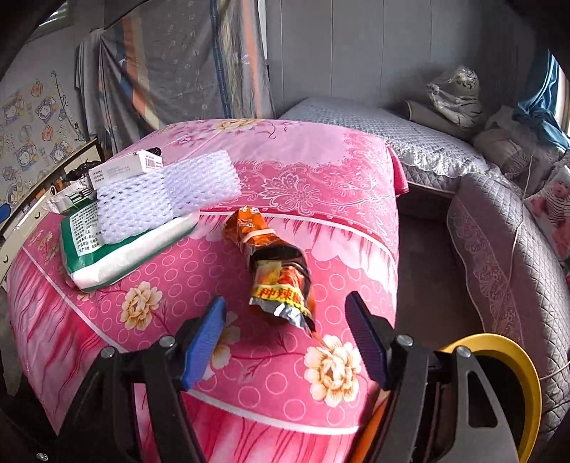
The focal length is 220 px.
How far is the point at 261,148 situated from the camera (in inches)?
15.02

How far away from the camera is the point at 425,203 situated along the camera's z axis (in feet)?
3.04

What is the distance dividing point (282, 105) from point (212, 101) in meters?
0.67

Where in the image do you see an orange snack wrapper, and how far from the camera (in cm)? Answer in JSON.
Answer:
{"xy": [278, 274], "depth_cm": 12.0}

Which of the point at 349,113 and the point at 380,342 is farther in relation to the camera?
the point at 349,113

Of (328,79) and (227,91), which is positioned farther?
(328,79)

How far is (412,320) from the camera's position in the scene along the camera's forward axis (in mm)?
679

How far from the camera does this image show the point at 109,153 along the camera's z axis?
173.2cm

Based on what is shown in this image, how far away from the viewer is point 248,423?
0.307 ft

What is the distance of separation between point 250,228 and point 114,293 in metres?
0.16

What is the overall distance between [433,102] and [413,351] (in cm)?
177.6

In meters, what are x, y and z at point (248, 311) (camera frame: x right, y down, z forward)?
(-0.026, 0.058, 0.151)

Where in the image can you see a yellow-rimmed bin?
[527,377]

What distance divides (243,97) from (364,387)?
152.0 cm

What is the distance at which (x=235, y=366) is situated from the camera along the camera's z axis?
0.397 ft

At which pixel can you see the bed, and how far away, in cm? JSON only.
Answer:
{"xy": [321, 171], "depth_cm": 30.0}

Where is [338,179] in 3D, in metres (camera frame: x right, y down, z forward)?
(0.071, -0.071, 0.284)

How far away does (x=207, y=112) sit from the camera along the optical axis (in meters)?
1.33

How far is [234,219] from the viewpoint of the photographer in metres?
0.21

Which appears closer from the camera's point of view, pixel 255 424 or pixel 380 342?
pixel 380 342
